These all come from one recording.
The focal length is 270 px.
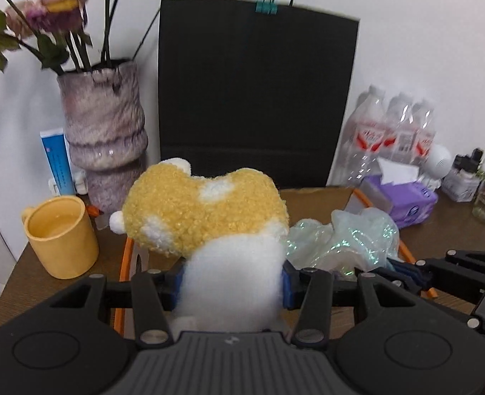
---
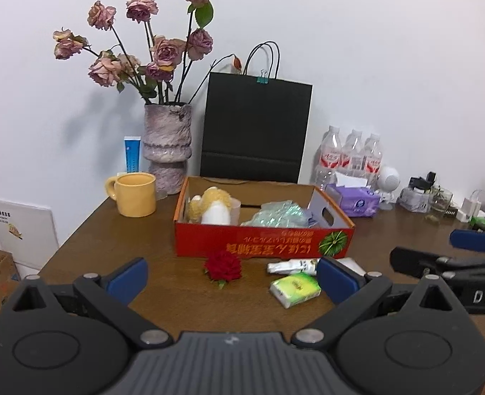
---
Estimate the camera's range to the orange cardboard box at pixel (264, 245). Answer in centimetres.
45.8cm
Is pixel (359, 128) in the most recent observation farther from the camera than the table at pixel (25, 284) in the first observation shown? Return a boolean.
True
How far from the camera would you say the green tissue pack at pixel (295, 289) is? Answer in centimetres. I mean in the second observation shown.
37.3cm
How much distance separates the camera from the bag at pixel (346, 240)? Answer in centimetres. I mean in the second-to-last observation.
16.4cm
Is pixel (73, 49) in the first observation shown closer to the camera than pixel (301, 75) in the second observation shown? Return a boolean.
True
